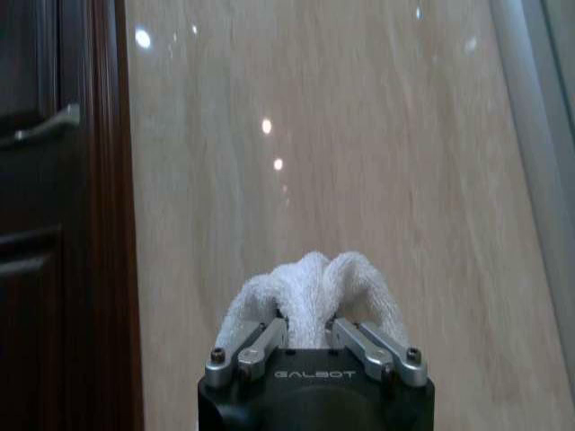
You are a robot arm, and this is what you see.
Prompt: Is the point at (279, 61) less than 300 millimetres out from the lens?
Response: no

Prompt: What's the distance to the point at (358, 188) from the camera position? In mm, please. Number only.
Response: 340

Prompt: Compute the depth of the point at (473, 62) in camera coordinates. In mm, please. Number only.
Response: 347

